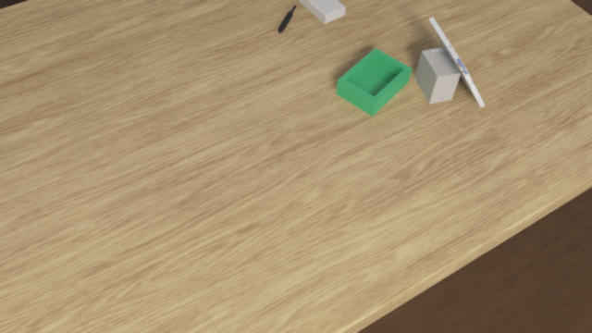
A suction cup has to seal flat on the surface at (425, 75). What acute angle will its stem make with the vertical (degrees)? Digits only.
90
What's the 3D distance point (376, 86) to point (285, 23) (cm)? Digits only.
15.8
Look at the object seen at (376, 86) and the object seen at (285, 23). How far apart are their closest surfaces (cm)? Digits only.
11.9
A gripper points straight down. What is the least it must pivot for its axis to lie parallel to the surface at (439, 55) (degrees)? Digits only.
90
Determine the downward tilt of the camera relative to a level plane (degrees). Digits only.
52
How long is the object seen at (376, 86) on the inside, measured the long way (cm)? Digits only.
6.5
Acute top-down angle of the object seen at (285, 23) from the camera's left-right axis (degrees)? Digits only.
69
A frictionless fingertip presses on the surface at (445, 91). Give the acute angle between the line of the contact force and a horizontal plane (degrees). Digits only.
0
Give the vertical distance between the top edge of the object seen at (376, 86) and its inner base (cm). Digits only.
1.7
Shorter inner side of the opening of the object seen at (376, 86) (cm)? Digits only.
4.2
